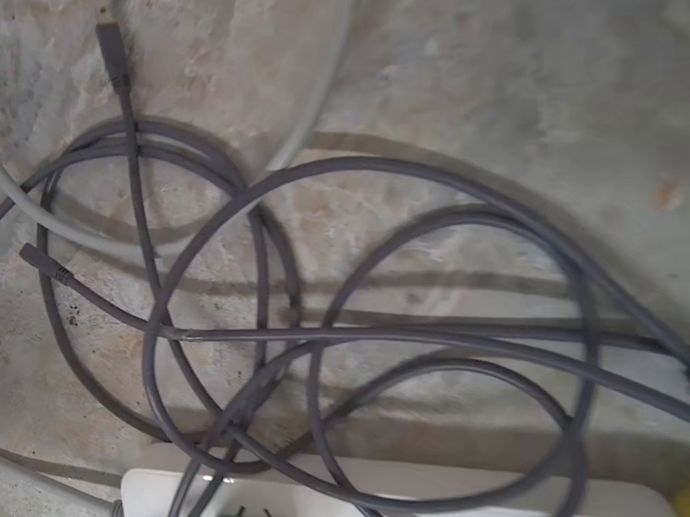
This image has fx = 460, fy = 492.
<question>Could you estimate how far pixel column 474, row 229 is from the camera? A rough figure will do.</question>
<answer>20 cm</answer>
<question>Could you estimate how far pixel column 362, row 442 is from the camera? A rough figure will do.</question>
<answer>22 cm</answer>
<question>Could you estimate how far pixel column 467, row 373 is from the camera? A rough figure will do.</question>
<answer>21 cm</answer>
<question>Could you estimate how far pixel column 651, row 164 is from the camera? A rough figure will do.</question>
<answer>19 cm</answer>
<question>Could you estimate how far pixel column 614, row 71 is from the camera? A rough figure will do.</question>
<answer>19 cm</answer>
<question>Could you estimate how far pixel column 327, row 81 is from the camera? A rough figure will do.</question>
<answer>20 cm</answer>
